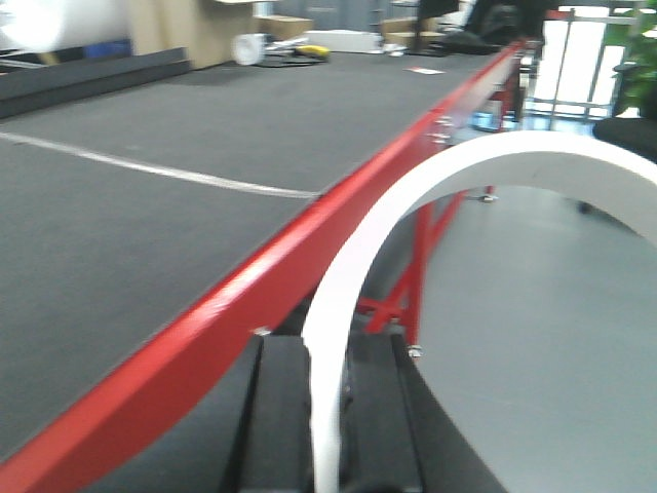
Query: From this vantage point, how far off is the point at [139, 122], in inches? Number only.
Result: 40.9
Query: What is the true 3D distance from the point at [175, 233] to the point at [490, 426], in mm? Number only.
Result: 1689
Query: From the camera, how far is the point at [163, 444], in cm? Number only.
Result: 7.8
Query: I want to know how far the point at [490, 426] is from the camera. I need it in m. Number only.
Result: 1.904
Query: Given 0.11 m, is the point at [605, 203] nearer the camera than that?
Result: no
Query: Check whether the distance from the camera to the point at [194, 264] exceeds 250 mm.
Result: yes
